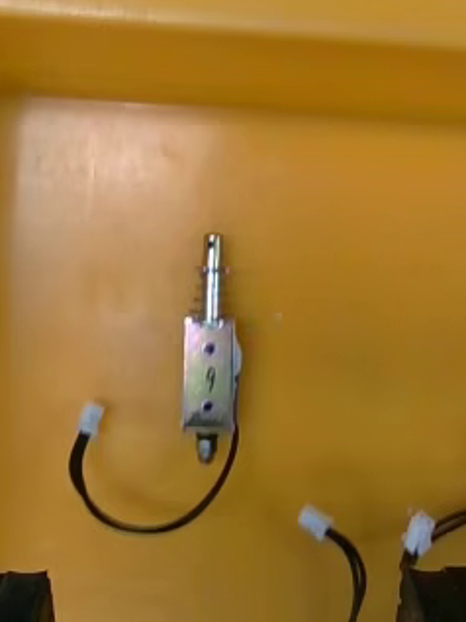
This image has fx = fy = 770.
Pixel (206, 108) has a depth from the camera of 21.6 cm.
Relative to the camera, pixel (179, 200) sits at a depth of 21.8 cm.
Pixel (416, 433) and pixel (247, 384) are 5.0 cm apart.
